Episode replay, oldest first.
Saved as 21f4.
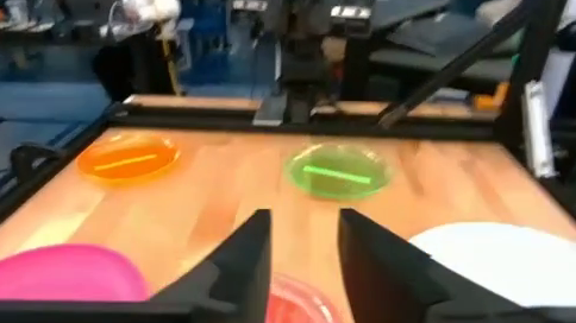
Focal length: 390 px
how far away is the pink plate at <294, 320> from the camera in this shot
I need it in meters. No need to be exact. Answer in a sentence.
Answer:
By my estimate, the pink plate at <294, 320> is 0.36m from the camera.
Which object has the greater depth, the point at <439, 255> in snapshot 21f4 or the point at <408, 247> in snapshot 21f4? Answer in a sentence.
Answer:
Between the point at <439, 255> in snapshot 21f4 and the point at <408, 247> in snapshot 21f4, the more distant from the lens is the point at <439, 255> in snapshot 21f4.
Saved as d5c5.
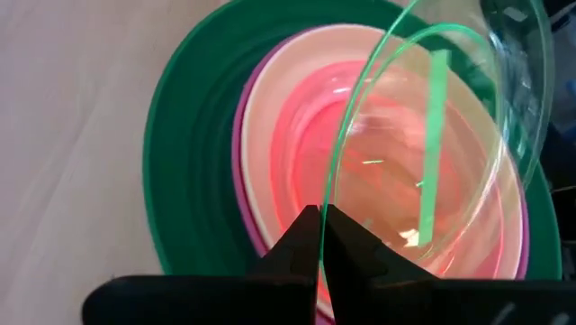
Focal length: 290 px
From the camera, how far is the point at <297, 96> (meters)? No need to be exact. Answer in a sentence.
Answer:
Relative to the camera, the point at <297, 96> sits at a depth of 0.16m.
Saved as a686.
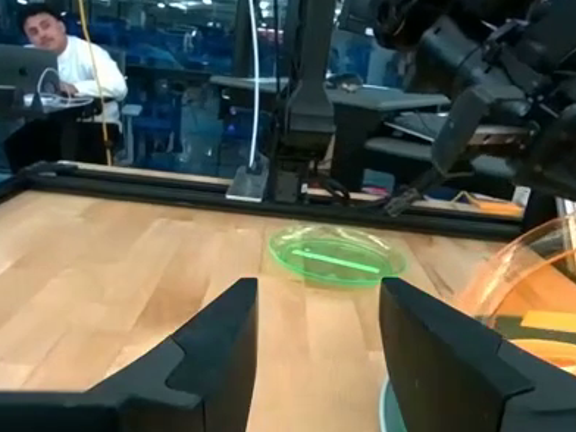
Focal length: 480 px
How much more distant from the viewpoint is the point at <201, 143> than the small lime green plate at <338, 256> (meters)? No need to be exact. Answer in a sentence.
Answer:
The distance from the camera to the point at <201, 143> exceeds that to the small lime green plate at <338, 256> by 2.89m.
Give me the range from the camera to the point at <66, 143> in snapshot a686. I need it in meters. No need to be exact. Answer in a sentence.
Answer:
The scene depth at the point at <66, 143> in snapshot a686 is 2.08m.
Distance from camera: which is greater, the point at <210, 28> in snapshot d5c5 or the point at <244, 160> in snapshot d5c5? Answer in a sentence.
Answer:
Given the point at <210, 28> in snapshot d5c5 and the point at <244, 160> in snapshot d5c5, the farther one from the lens is the point at <210, 28> in snapshot d5c5.
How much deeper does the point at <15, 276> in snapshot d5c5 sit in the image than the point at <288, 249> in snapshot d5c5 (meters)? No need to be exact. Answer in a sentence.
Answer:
From the camera, the point at <15, 276> in snapshot d5c5 is more distant than the point at <288, 249> in snapshot d5c5 by 0.05m.
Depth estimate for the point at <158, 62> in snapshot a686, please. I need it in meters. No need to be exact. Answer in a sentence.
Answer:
The photo places the point at <158, 62> in snapshot a686 at a depth of 3.31m.
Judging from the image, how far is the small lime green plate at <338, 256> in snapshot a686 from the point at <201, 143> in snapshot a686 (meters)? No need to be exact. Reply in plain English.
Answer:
Straight-line distance, the small lime green plate at <338, 256> in snapshot a686 to the point at <201, 143> in snapshot a686: 3.02m.
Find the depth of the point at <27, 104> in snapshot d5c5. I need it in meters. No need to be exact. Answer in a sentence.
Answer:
By my estimate, the point at <27, 104> in snapshot d5c5 is 0.15m from the camera.
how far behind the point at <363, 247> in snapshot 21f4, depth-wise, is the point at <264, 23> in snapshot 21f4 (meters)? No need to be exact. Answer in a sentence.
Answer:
With the point at <363, 247> in snapshot 21f4 set to zero depth, the point at <264, 23> in snapshot 21f4 sits at 0.39m.
